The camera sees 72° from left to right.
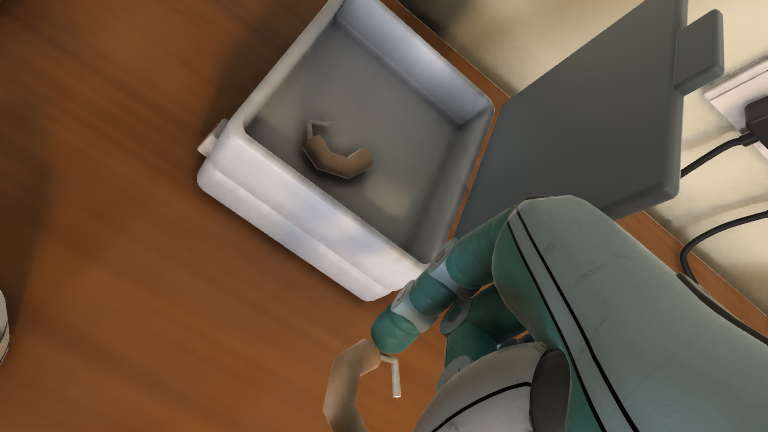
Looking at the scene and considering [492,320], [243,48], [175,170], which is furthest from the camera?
[243,48]

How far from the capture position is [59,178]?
9.51 inches

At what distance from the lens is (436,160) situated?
1.080 feet

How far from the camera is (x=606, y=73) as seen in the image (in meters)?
0.241

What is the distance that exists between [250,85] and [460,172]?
13.6 centimetres

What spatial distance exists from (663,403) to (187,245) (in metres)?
0.234

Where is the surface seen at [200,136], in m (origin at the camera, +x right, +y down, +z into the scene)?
(-0.100, -0.043, 0.287)

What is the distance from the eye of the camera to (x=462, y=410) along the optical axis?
9.9 cm

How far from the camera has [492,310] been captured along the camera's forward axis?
0.165 m

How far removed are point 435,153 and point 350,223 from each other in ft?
0.356

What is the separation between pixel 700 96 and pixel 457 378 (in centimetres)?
41.6

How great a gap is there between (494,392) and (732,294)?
0.565 m

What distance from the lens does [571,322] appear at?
0.314 feet

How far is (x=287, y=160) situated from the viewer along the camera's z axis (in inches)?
10.64

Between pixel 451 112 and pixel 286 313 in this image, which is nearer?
pixel 286 313

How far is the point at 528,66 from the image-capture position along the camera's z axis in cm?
45.2

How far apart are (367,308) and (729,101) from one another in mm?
326

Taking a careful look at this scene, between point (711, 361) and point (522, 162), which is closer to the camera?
point (711, 361)

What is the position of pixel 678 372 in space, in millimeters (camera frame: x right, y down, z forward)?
(41, 22, 74)

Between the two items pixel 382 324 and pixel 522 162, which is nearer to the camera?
pixel 382 324

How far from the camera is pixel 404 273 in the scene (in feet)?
0.851

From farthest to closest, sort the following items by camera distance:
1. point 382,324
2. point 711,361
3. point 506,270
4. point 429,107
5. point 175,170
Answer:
1. point 429,107
2. point 175,170
3. point 382,324
4. point 506,270
5. point 711,361

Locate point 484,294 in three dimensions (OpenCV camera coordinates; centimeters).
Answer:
(3.3, 2.5, 17.1)
